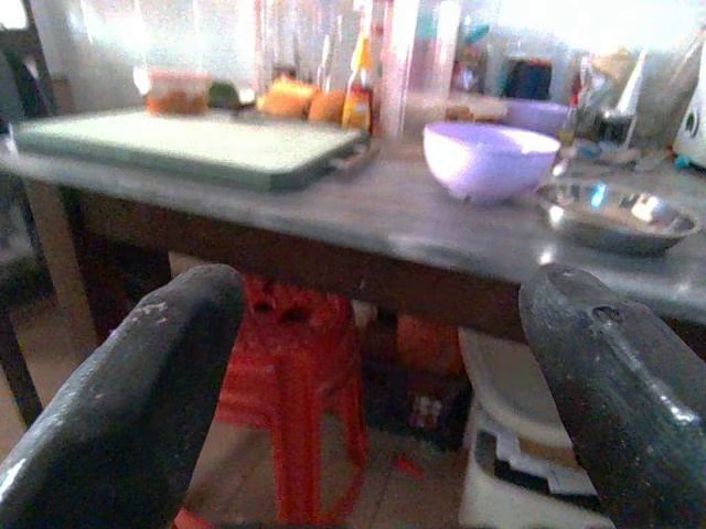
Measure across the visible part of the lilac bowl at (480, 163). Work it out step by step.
True span ≈ 12.3 cm
Opposite edges: (427, 161), (550, 167)
Span in pixels = sqrt((550 - 427)^2 + (167 - 161)^2) = 123 px
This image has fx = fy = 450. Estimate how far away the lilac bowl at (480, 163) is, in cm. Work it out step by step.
Distance from the camera = focal length * true span / span in pixels = 450 * 12.3 / 123 = 45.0 cm
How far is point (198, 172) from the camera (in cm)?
46.4
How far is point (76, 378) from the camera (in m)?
0.060
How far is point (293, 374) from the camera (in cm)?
61.1
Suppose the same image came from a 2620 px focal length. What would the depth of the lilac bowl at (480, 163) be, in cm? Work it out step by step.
Distance from the camera = focal length * true span / span in pixels = 2620 * 12.3 / 123 = 262.0 cm
